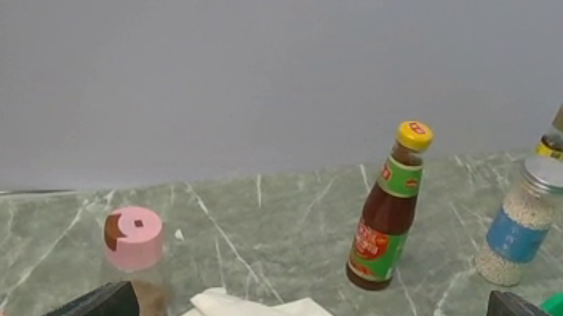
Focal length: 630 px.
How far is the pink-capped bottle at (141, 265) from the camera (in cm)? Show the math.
Actual span ≈ 5.0 cm
Edges: (104, 270), (164, 263)
Apparent span = √((164 − 104)² + (270 − 263)²) = 60 px
Distance from the camera = focal length × actual span / apparent span = 630 × 5.0 / 60 = 52.5 cm
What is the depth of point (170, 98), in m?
0.685
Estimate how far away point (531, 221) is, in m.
0.669
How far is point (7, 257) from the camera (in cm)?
60.8
